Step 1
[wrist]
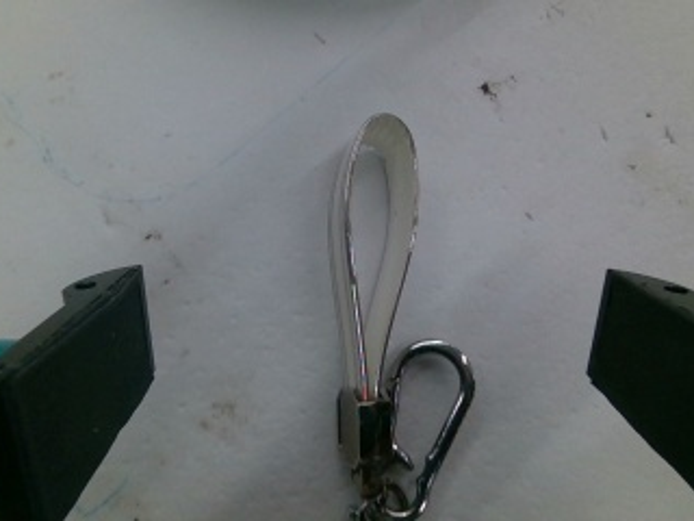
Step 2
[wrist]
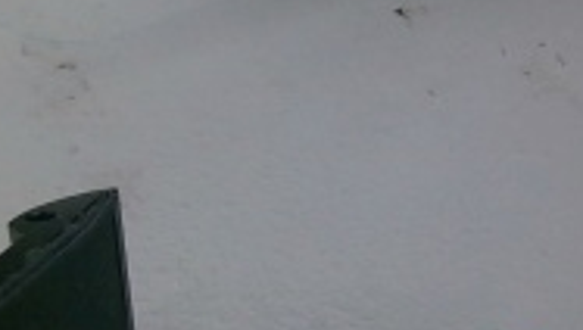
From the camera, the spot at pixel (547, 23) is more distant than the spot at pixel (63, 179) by 7 cm.
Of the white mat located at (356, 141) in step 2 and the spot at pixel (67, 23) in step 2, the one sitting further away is the spot at pixel (67, 23) in step 2.
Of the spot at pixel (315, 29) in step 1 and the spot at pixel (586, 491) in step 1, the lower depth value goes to the spot at pixel (586, 491) in step 1.
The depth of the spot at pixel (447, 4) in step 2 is 25 cm.
